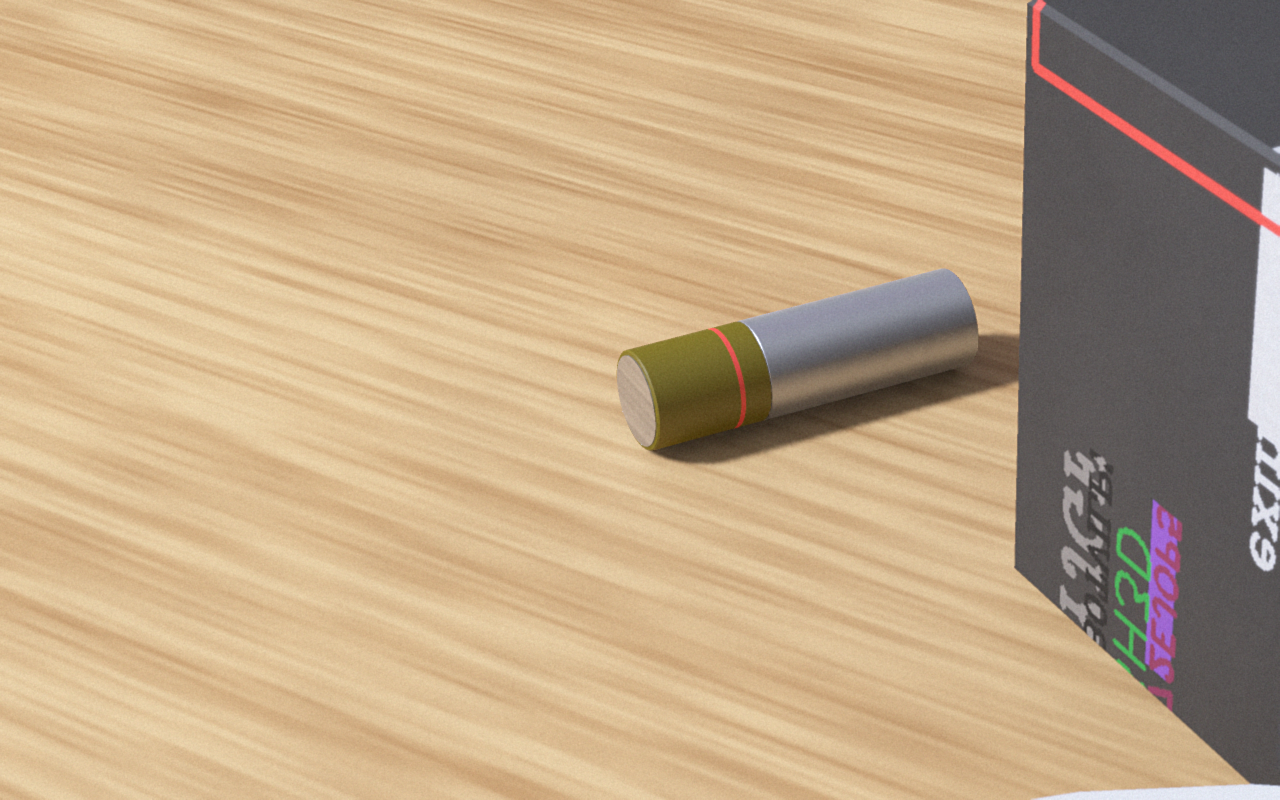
Depth-wise, how much farther is point (1010, 101) than the battery located at (796, 358)? A rough figure will do. Spell it out. -> Nine centimetres.
Point (529, 172) and point (1194, 572): which is further from the camera? -> Point (529, 172).
For this photo, is point (1252, 390) or point (55, 661) closer to the camera? -> Point (1252, 390).
is the camera less than 81 centimetres away from point (1076, 261)
(Y/N) -> Y.
How far from the battery located at (796, 358) is point (1194, 572)? A rough figure will do. Spell it out. -> Nine centimetres.
What's the camera depth reading for point (472, 796)? A rough figure will do. Spell it out. -> Thirty-seven centimetres.
